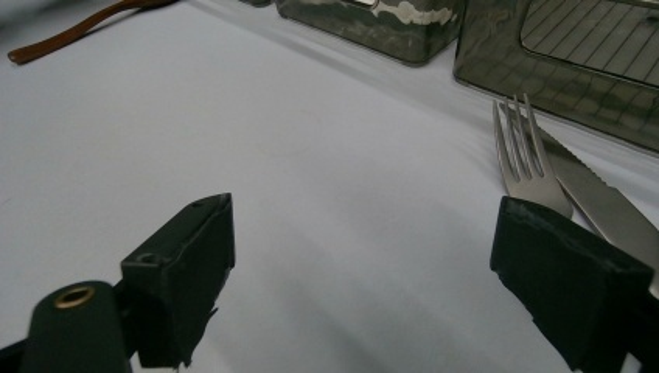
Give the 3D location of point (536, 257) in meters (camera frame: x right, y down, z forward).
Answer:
(0.047, 0.016, 0.076)

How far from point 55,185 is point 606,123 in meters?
0.297

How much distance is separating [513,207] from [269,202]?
113mm

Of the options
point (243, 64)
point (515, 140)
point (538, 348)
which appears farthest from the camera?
point (243, 64)

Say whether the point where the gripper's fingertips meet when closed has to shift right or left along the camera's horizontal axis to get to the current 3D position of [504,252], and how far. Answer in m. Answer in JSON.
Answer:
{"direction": "right", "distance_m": 0.036}

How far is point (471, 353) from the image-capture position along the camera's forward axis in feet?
0.380

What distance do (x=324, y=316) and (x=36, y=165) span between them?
20.4cm

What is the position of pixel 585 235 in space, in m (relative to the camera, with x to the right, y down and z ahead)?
(0.053, 0.010, 0.069)

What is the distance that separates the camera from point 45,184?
196mm

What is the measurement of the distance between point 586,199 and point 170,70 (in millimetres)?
277

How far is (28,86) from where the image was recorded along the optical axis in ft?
0.885

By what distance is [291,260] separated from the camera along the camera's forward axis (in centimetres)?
14.6

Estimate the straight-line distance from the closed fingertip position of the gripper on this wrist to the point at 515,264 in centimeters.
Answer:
4.9

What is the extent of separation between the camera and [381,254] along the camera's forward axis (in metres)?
0.143

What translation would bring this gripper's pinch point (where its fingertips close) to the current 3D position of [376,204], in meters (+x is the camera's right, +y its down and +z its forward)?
(0.014, 0.002, 0.047)

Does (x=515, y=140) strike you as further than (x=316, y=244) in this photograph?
Yes

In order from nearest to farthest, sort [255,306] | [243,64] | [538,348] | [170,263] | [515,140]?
1. [170,263]
2. [538,348]
3. [255,306]
4. [515,140]
5. [243,64]

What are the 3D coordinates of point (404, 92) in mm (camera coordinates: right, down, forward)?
(47, -58, 208)

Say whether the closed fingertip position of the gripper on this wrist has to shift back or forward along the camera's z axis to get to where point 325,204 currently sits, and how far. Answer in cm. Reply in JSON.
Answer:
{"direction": "forward", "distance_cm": 5.0}

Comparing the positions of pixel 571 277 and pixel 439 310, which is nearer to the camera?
pixel 571 277

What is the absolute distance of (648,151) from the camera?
0.159 m

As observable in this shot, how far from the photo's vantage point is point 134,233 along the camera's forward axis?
0.542 feet

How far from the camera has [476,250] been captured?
0.456 feet

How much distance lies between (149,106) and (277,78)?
0.090 m

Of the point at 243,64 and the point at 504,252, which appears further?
the point at 243,64

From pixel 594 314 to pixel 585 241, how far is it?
0.54 inches

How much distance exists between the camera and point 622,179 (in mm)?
152
